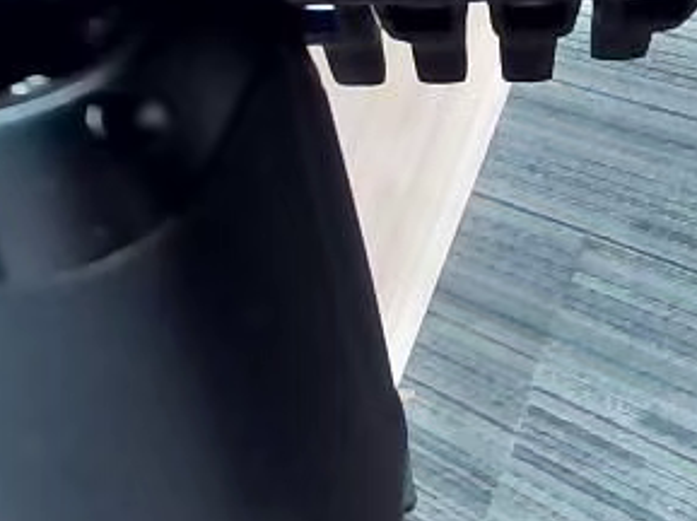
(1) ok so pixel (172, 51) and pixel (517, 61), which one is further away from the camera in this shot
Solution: Pixel (517, 61)
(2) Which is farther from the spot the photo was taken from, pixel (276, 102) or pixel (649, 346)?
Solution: Pixel (649, 346)
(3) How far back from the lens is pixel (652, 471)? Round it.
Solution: Around 23 in
